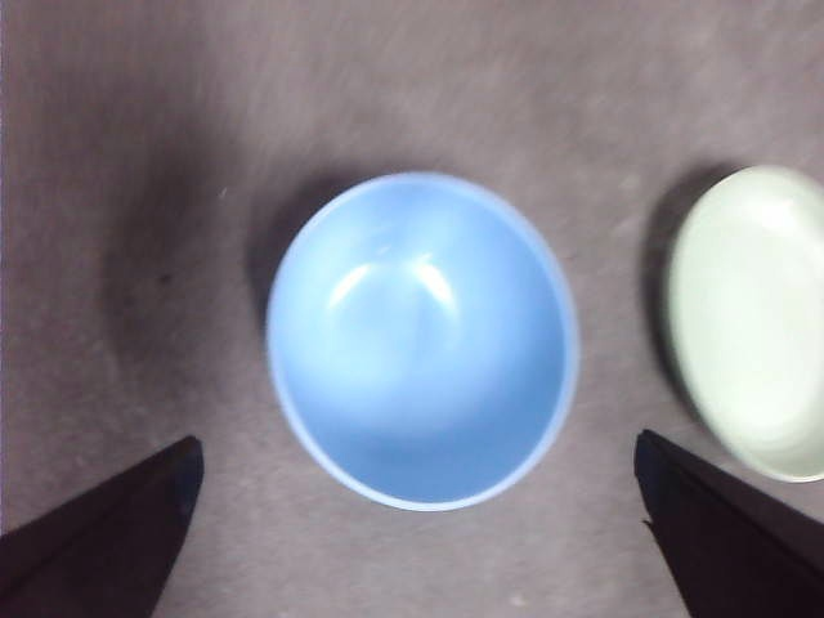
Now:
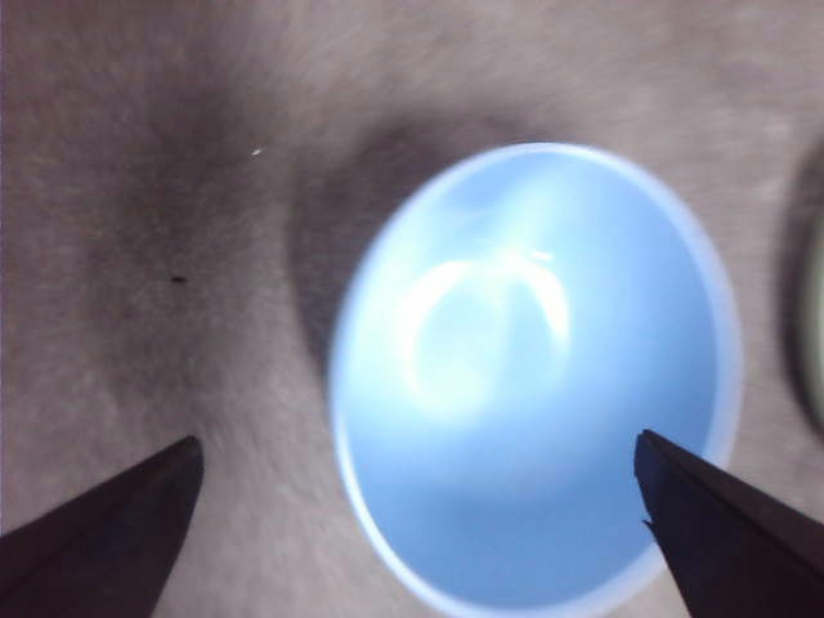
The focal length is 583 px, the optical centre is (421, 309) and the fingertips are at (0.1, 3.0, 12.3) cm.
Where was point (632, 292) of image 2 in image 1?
[503, 291]
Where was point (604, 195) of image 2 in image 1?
[472, 218]
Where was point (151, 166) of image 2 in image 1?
[146, 200]
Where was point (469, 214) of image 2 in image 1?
[373, 231]
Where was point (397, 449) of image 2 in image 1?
[329, 405]
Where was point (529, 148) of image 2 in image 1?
[408, 177]
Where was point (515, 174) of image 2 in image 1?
[402, 200]
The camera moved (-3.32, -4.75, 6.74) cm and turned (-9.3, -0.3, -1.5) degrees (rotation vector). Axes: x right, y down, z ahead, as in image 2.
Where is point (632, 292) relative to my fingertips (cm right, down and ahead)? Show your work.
Match in image 1: (503, 291)
Lens distortion: small
With the camera's turn undone = (503, 291) rotated by (9.3, 0.3, 1.5) degrees = (509, 197)
Shift in x = 509 - 632 = -123 px
Pixels from centre = 509 - 421 = 88 px
Depth = (focal length * move right - pixels from centre * move ahead) / shift = (583 * (-3.32) - 88 * 6.74) / (-123) = (-1935.56 - 593.12) / (-123) = -2528.68 / (-123) = 20.6 cm
Right of the camera = (x - centre x) * depth / focal length = (632 - 421) * 20.6 / 583 = 7.5 cm
Down from the camera = (y - centre y) * depth / focal length = (292 - 309) * 20.6 / 583 = -0.6 cm
Offset = (right, down, depth) - fingertips = (7.5, -0.6, 20.6) - (0.1, 3.0, 12.3) = (7.4, -3.6, 8.3) cm
If I closed now, would that point be between the fingertips? no
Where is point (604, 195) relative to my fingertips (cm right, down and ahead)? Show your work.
Match in image 1: (472, 218)
Lens distortion: small
With the camera's turn undone = (472, 218) rotated by (9.3, 0.3, 1.5) degrees = (481, 119)
Shift in x = 481 - 604 = -123 px
Pixels from centre = 481 - 421 = 60 px
Depth = (focal length * move right - pixels from centre * move ahead) / shift = (583 * (-3.32) - 60 * 6.74) / (-123) = (-1935.56 - 404.4) / (-123) = -2339.96 / (-123) = 19.0 cm
Right of the camera = (x - centre x) * depth / focal length = (604 - 421) * 19.0 / 583 = 6.0 cm
Down from the camera = (y - centre y) * depth / focal length = (195 - 309) * 19.0 / 583 = -3.7 cm
Offset = (right, down, depth) - fingertips = (6.0, -3.7, 19.0) - (0.1, 3.0, 12.3) = (5.9, -6.7, 6.7) cm
If I closed now, would that point be between the fingertips? no
